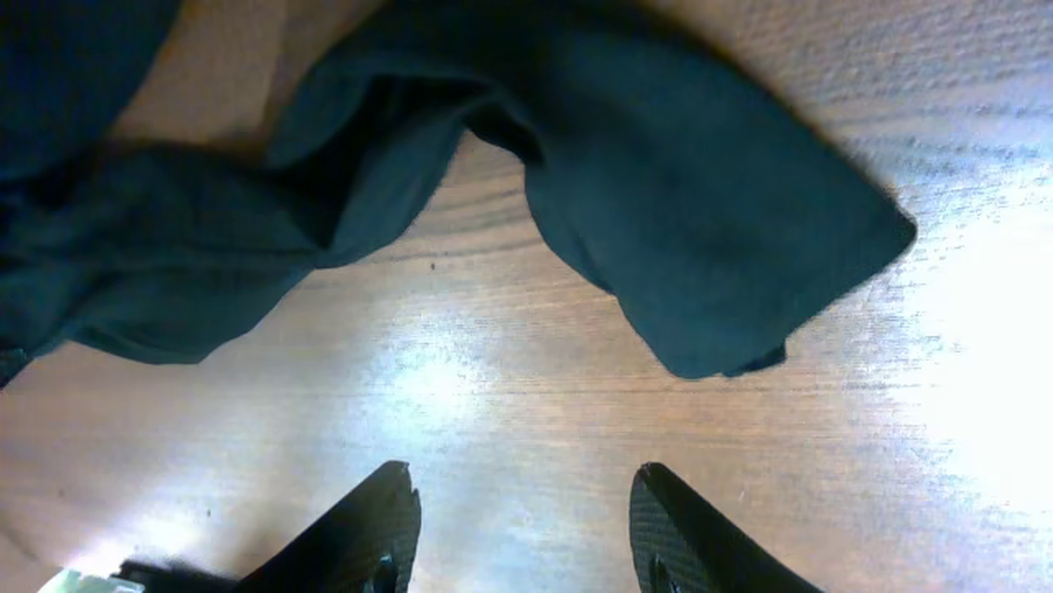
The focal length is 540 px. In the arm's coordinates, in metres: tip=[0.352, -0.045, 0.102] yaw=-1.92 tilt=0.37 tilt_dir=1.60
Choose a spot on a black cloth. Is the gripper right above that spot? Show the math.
Black cloth: pixel (703, 208)
Spot straight below the gripper: (628, 246)
Offset right in the image ≈ 0.021 m
Offset up in the image ≈ 0.014 m
Image right, in the arm's axes = (cos(yaw), sin(yaw)) = (cos(-1.92), sin(-1.92)) = (-0.342, -0.940)
Image up, in the arm's axes = (-sin(yaw), cos(yaw)) = (0.940, -0.342)
Move = offset right × image right + offset up × image up = 0.021 × (-0.342, -0.940) + 0.014 × (0.940, -0.342) = (0.006, -0.025) m
Target = tip + move = (0.352, -0.045) + (0.006, -0.025) = (0.358, -0.070) m
Length of the move = √(0.006² + (-0.025)²) = 0.026 m
Lined up (within 0.02 m)? 0.026 ≥ 0.02, so no
